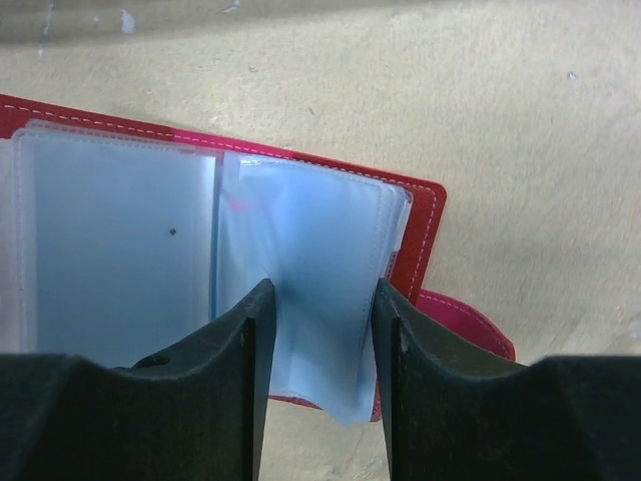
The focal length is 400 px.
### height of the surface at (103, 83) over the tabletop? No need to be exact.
0 cm

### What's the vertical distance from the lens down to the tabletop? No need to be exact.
15 cm

